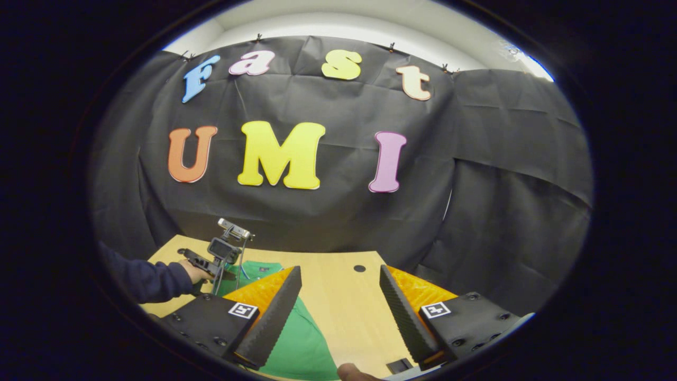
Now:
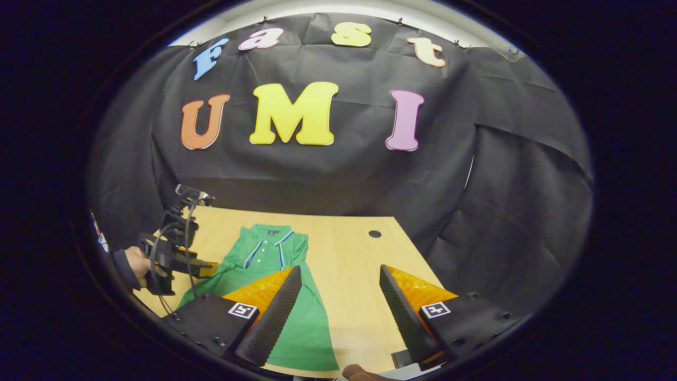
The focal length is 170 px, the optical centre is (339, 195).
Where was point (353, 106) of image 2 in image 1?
[338, 149]
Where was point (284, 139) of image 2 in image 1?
[272, 182]
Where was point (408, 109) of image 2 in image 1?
[391, 151]
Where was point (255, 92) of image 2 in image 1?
[243, 128]
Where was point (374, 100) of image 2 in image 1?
[359, 143]
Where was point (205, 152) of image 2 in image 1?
[193, 186]
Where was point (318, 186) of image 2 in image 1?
[305, 226]
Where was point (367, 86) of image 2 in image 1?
[353, 127]
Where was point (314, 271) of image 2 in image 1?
[307, 302]
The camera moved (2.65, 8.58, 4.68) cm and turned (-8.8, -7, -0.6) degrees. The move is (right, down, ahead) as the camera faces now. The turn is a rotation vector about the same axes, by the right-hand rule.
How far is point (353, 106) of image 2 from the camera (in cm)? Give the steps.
In image 1: (338, 149)
Lens distortion: too large to triangulate
Estimated depth: about 59.5 cm
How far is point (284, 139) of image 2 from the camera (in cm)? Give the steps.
In image 1: (272, 182)
Lens distortion: too large to triangulate
Estimated depth: about 62.2 cm
